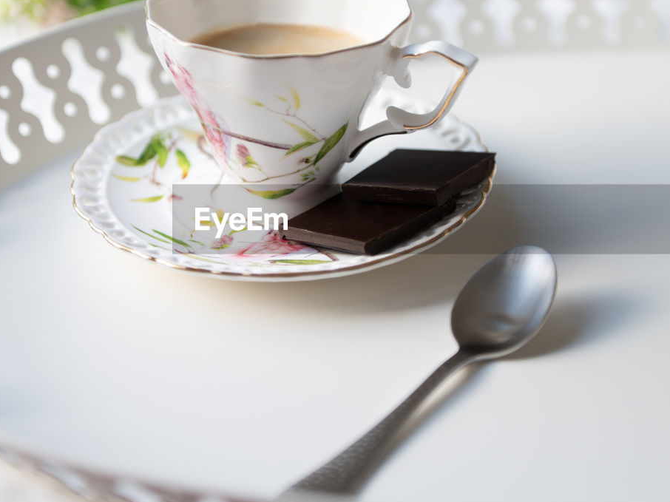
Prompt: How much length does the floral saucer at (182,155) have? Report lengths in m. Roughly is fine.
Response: 0.14

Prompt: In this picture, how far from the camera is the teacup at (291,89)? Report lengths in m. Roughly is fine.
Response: 0.43

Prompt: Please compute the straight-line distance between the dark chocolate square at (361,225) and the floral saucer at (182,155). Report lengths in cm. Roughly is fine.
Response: 10

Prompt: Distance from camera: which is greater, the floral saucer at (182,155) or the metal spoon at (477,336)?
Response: floral saucer

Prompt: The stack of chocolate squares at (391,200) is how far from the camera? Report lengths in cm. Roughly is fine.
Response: 44

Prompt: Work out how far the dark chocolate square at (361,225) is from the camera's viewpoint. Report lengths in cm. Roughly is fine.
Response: 43

